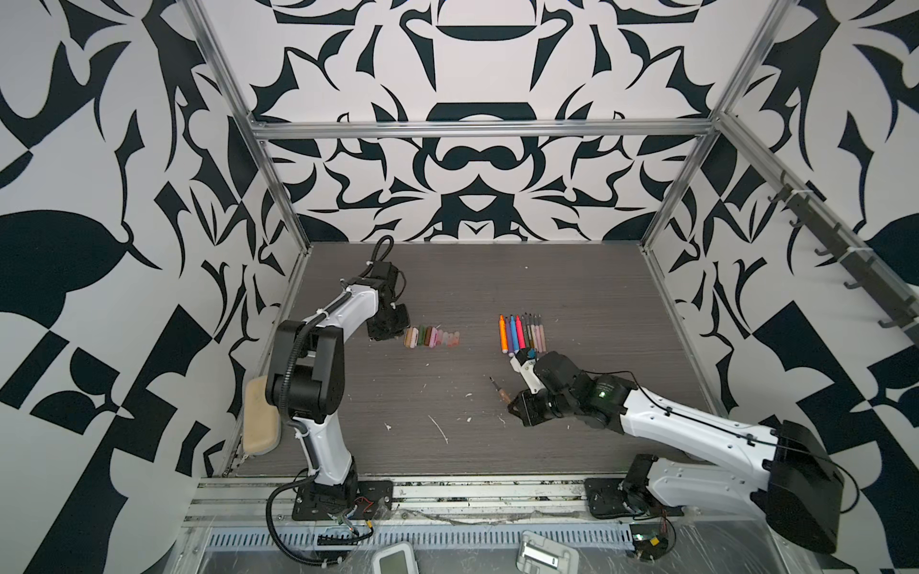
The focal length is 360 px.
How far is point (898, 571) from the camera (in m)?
0.561
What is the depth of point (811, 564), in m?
0.693
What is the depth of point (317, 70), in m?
0.851
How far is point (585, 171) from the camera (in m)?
1.075
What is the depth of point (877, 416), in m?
0.585
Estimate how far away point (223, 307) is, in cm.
87.0
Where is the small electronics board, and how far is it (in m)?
(650, 541), 0.711 m
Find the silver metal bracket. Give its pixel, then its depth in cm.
(538, 554), 67.8 cm
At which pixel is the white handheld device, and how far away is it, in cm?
(399, 558), 65.5 cm
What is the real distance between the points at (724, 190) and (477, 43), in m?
0.710
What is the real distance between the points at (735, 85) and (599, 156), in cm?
32.8
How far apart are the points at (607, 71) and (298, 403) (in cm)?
94.6
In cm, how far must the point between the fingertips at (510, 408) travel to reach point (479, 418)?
10.4
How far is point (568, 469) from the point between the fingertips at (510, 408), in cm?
18.5
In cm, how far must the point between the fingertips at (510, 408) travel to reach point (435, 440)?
19.1
